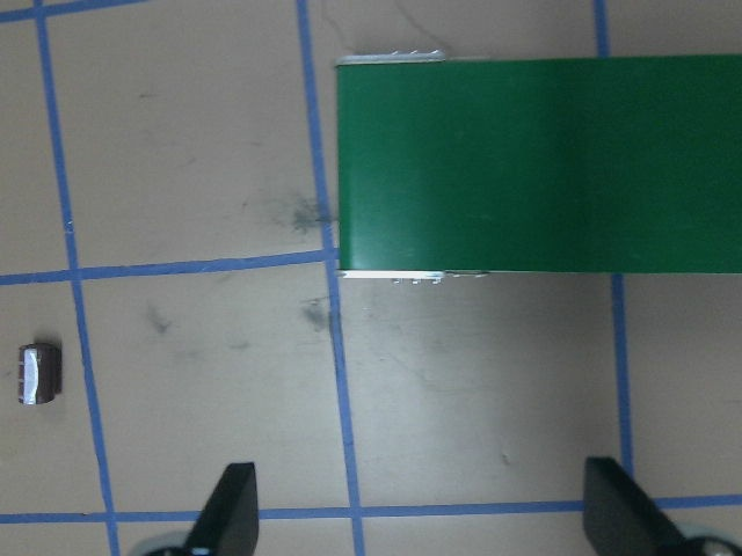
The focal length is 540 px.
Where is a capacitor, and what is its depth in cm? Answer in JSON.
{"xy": [39, 371], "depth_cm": 48.8}
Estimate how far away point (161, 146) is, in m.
0.483
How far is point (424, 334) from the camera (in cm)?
47.2
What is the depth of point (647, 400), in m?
0.457
